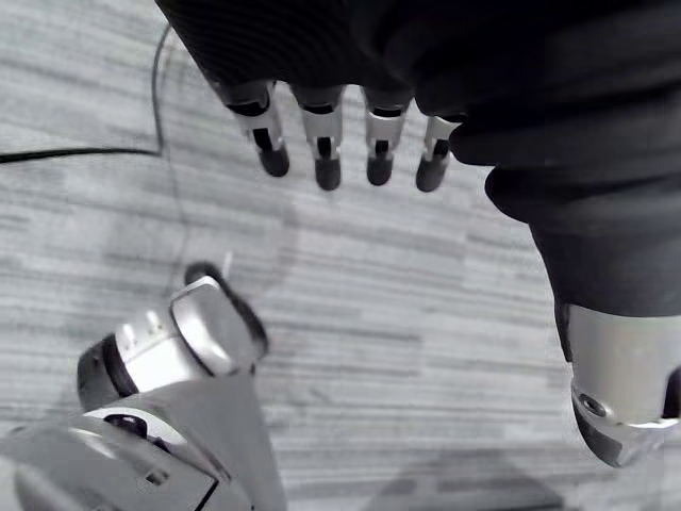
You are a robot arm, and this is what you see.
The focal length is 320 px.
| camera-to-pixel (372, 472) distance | 60.9 cm |
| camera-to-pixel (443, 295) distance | 67.2 cm |
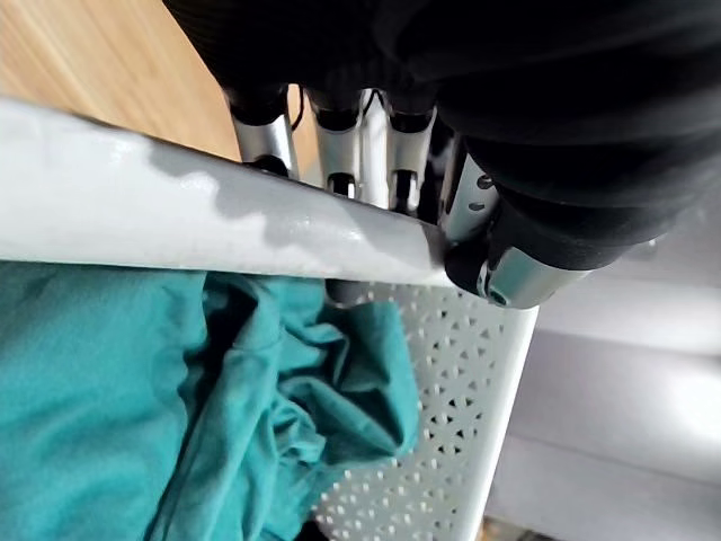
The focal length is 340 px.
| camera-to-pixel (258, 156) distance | 12.0 cm |
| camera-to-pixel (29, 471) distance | 7.4 cm |
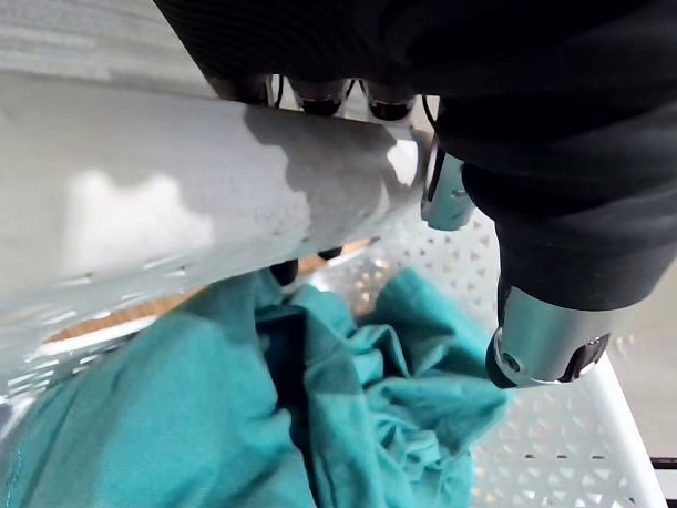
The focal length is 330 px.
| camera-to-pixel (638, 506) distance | 14.7 cm |
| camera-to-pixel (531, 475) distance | 17.5 cm |
